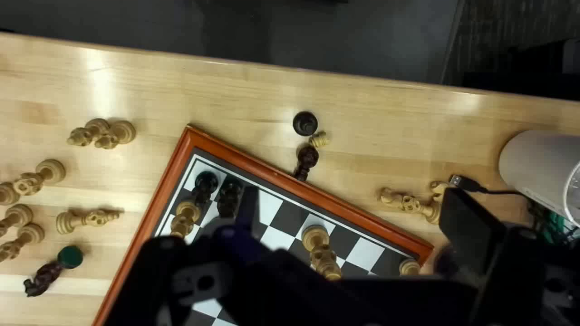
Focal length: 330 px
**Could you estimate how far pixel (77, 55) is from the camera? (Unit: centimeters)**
approx. 38 centimeters

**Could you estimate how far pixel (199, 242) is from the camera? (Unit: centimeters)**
approx. 12 centimeters

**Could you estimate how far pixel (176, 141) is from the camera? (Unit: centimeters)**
approx. 42 centimeters

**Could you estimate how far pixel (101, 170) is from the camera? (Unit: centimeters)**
approx. 42 centimeters

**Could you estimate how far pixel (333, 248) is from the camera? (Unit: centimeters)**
approx. 45 centimeters

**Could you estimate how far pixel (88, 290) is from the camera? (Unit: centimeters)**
approx. 46 centimeters

